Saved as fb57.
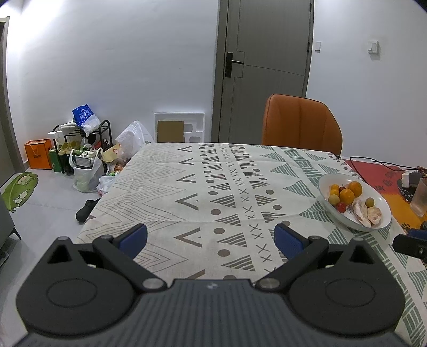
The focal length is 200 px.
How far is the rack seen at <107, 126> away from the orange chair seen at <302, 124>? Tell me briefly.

Estimated: 166.9 cm.

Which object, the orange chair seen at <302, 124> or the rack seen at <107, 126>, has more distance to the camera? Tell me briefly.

It would be the rack.

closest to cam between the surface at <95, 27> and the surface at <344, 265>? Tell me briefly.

The closer one is the surface at <344, 265>.

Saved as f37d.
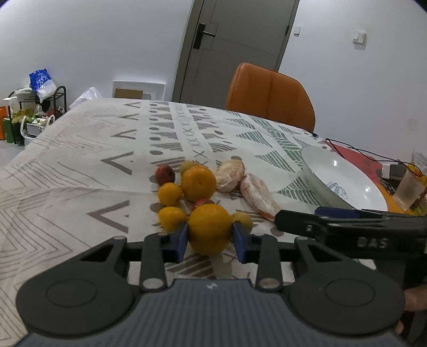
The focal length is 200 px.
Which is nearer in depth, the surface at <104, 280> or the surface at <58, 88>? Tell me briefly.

The surface at <104, 280> is closest.

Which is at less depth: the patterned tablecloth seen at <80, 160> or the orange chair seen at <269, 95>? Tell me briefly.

That's the patterned tablecloth.

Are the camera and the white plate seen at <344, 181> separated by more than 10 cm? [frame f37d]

yes

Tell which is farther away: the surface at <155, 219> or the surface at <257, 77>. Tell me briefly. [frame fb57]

The surface at <257, 77> is further.

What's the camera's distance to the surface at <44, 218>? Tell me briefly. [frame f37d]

It's 13.9 cm away.

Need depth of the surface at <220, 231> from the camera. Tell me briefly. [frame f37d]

14.2 cm, roughly.

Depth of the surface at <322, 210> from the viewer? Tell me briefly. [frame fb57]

That's 36.5 cm.

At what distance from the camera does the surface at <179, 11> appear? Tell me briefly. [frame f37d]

Looks like 113.4 cm.

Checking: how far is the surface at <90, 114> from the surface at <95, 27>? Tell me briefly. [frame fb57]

Looks like 87.6 cm.

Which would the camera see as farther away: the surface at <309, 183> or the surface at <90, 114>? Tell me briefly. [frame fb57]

That would be the surface at <90, 114>.

